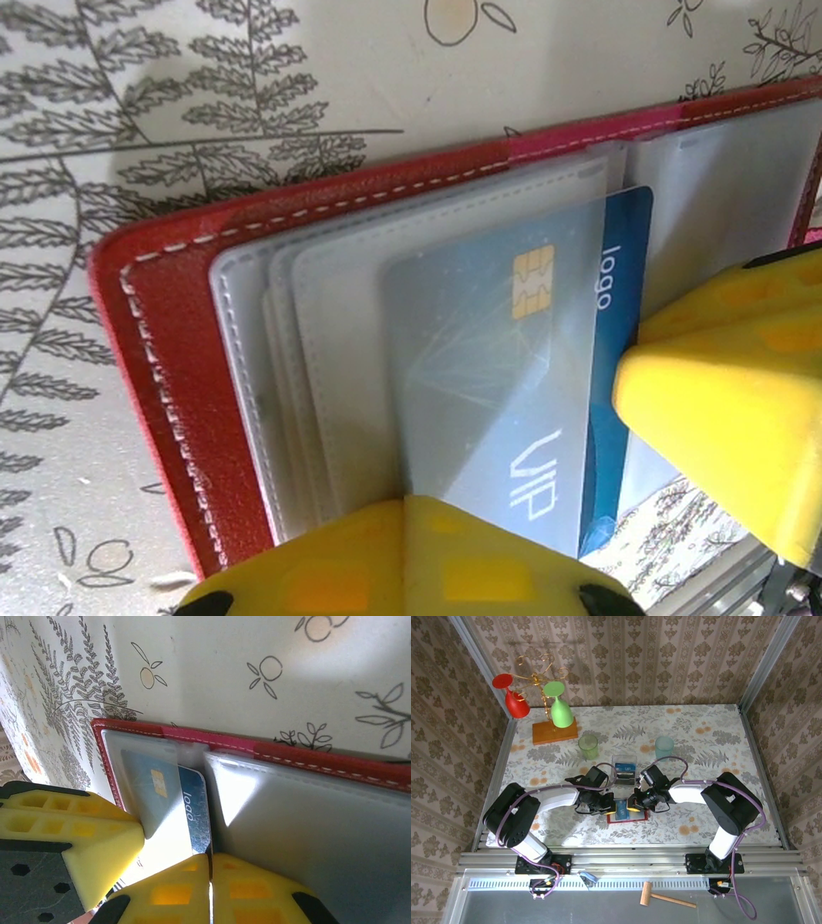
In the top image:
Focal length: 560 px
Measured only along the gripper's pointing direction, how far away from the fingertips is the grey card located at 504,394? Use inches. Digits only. 0.4
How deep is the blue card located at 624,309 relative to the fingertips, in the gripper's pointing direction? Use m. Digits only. 0.027
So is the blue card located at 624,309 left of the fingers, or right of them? right
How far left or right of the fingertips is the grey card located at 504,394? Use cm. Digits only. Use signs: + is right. +1.7
